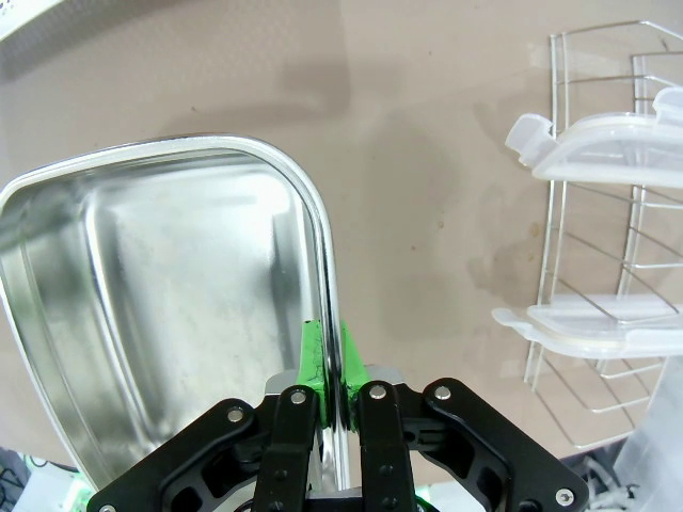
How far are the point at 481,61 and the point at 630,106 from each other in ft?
0.45

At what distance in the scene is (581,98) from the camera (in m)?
0.24

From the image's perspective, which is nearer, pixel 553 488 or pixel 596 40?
pixel 553 488

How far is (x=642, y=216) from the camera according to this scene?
265 mm

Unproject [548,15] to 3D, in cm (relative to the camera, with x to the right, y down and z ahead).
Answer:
(15.2, -18.6, 22.1)

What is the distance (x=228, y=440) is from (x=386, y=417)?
0.135 ft

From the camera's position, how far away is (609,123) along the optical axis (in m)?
0.13

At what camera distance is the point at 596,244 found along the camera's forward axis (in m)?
0.27

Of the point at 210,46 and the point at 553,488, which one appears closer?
the point at 553,488

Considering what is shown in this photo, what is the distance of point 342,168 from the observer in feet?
0.84

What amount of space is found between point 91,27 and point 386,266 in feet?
0.99

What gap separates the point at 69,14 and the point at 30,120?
97 mm

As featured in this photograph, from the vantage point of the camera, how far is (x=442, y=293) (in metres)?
0.28

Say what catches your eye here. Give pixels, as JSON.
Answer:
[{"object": "wire rack", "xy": [592, 267]}]

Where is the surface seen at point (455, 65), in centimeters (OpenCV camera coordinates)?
(7.5, -13.4, 23.4)

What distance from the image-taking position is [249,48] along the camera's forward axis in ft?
0.75

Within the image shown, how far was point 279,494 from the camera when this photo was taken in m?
0.07

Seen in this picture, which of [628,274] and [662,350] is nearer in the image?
[662,350]
